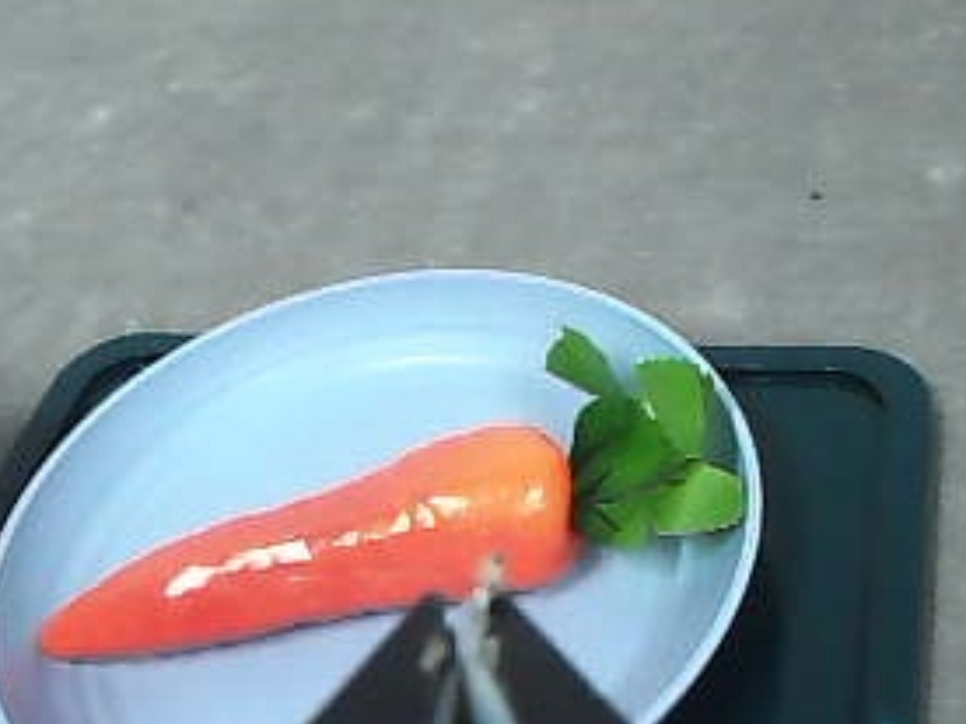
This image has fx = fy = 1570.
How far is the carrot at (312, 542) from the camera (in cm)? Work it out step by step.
Actual size ≈ 12.0 cm
Edge pixels: (99, 582), (571, 495)
Apparent size = √((571 − 99)² + (582 − 495)²) = 480 px
Distance from the camera = focal length × actual size ÷ apparent size = 1570 × 12.0 ÷ 480 = 39.2 cm
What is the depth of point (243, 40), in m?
0.664
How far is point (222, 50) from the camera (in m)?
0.660
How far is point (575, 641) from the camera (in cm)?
38.2
